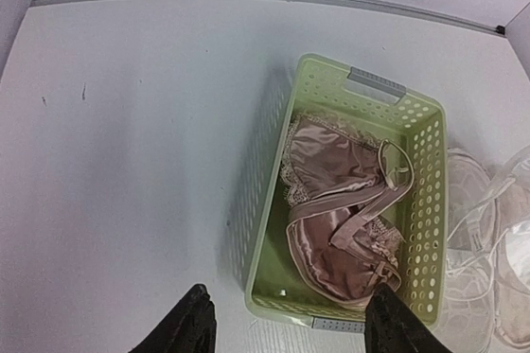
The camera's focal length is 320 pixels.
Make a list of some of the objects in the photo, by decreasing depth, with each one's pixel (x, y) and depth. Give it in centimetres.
pink satin fabric bag: [341, 244]; 35.2 cm
green plastic basket: [275, 291]; 32.9 cm

